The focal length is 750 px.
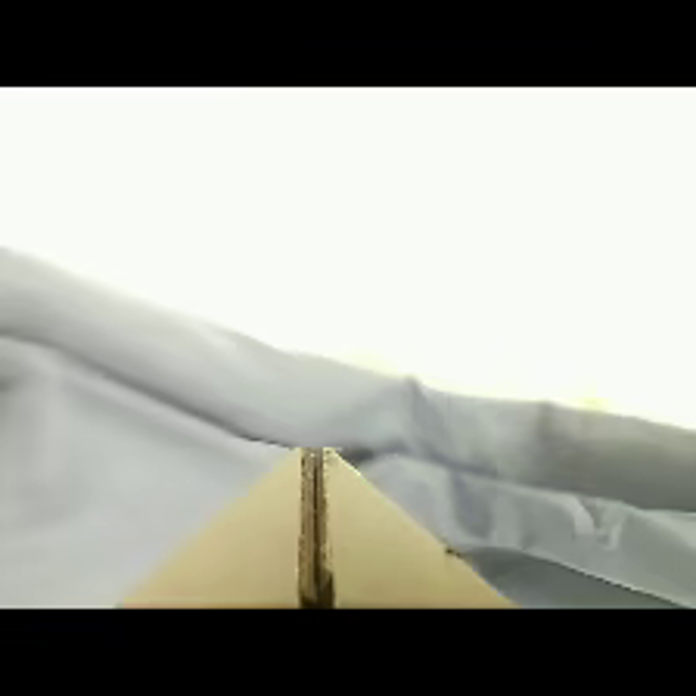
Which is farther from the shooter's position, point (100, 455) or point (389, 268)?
point (389, 268)

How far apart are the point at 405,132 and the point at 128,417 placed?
228 mm

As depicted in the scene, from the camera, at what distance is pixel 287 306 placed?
394mm

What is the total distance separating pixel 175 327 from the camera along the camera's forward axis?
351 mm

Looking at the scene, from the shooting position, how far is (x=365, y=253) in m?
0.425

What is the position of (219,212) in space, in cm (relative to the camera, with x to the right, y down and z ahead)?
(-5.1, -7.1, 35.8)

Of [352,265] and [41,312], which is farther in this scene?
[352,265]

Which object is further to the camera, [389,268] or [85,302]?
[389,268]

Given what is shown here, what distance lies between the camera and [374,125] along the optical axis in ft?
1.366

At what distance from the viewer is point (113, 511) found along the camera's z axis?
0.337m

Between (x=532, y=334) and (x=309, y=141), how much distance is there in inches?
7.14

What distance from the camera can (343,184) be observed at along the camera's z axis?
1.339 ft

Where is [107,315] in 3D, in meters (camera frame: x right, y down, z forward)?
(-0.096, -0.020, 0.332)

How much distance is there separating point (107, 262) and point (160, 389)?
0.220ft

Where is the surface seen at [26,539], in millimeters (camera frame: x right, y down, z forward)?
(-125, 75, 314)

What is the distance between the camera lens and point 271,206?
14.89 inches

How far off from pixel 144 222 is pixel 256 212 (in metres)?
0.062

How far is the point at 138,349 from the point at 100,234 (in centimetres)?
5.5

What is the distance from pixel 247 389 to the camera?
38.0 cm

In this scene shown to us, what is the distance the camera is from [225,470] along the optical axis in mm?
366

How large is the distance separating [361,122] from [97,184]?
0.526ft
